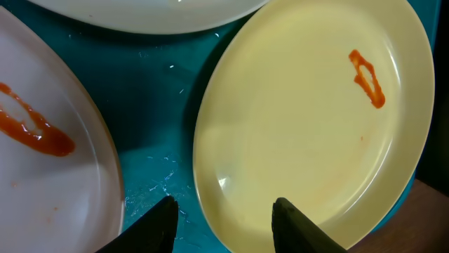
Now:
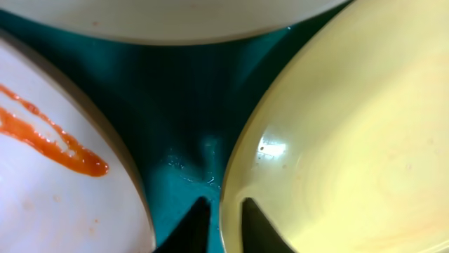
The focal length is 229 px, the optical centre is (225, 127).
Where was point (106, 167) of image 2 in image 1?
[73, 145]
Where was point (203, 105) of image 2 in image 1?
[160, 89]
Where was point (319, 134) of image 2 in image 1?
[249, 111]
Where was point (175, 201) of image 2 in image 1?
[136, 182]
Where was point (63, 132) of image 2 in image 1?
[31, 110]
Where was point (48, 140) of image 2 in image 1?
[14, 121]
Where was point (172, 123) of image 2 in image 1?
[134, 104]
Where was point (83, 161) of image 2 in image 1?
[49, 140]
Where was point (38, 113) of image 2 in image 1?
[8, 92]
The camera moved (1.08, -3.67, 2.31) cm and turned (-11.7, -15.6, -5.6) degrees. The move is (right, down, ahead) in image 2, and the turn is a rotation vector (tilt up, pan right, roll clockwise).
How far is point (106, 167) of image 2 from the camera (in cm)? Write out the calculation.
Match in image 1: (73, 145)
Lens distortion: small
Corrected for the turn = (73, 145) rotated by (11.7, 15.6, 5.6) degrees = (151, 88)
Parallax in y = 88 - 167 = -79 px
Pixels from centre = 88 - 127 = -39 px
Depth = (focal length * move down - pixels from centre * move ahead) / parallax = (229 * (-3.67) - (-39) * 2.31) / (-79) = (-840.43 - (-90.09)) / (-79) = -750.34 / (-79) = 9.5 cm
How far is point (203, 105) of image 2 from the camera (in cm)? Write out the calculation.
Match in image 1: (160, 89)
Lens distortion: small
Corrected for the turn = (160, 89) rotated by (11.7, 15.6, 5.6) degrees = (229, 37)
Parallax in y = 37 - 105 = -68 px
Pixels from centre = 37 - 127 = -90 px
Depth = (focal length * move down - pixels from centre * move ahead) / parallax = (229 * (-3.67) - (-90) * 2.31) / (-68) = (-840.43 - (-207.9)) / (-68) = -632.53 / (-68) = 9.3 cm
